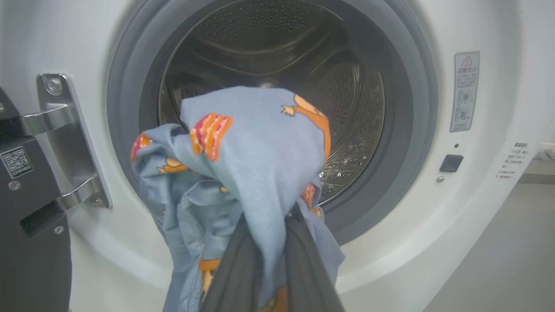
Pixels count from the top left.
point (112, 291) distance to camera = 270 mm
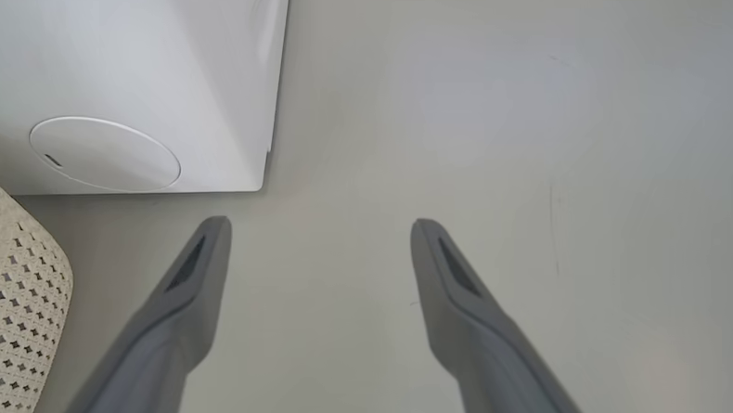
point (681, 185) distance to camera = 378 mm
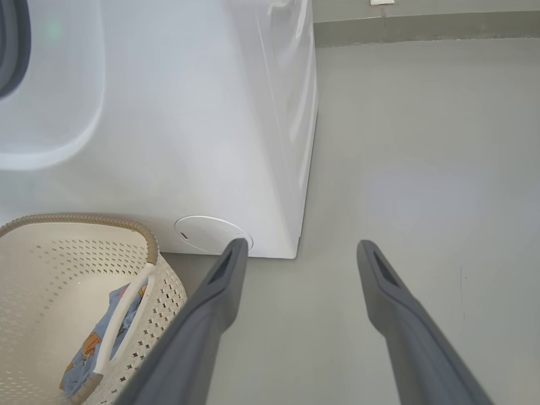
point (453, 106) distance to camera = 544 mm
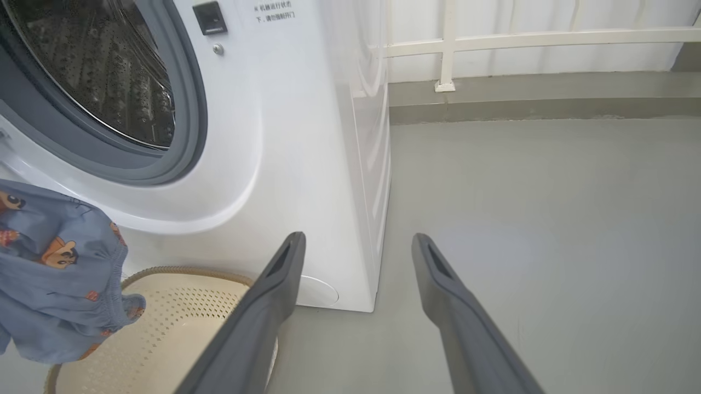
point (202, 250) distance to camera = 401 mm
